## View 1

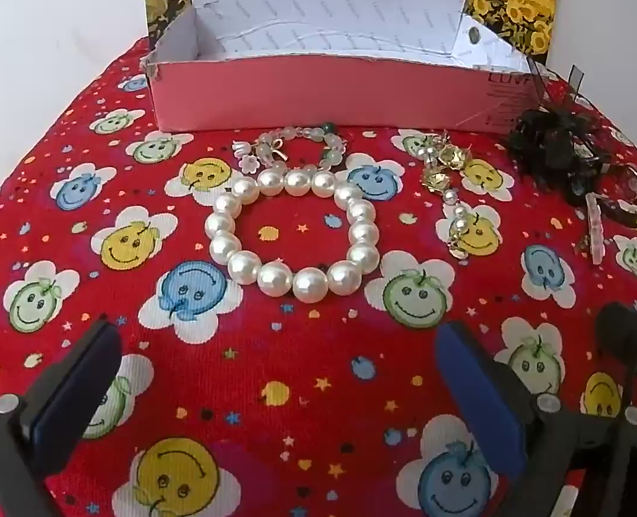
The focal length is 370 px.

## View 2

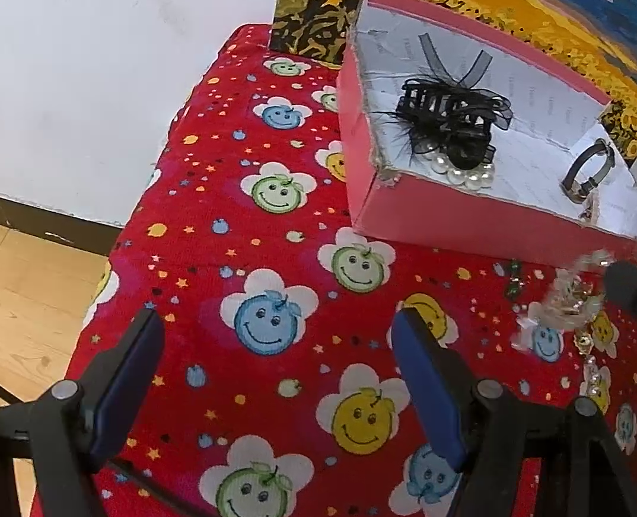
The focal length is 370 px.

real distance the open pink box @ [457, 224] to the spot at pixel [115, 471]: 189 mm
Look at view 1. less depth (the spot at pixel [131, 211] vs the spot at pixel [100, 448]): the spot at pixel [100, 448]
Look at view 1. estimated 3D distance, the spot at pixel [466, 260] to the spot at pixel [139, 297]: 141 mm
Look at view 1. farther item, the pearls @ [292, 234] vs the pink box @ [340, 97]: the pink box
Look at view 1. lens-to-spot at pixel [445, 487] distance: 95 mm
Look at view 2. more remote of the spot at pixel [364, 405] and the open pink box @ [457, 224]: the open pink box @ [457, 224]
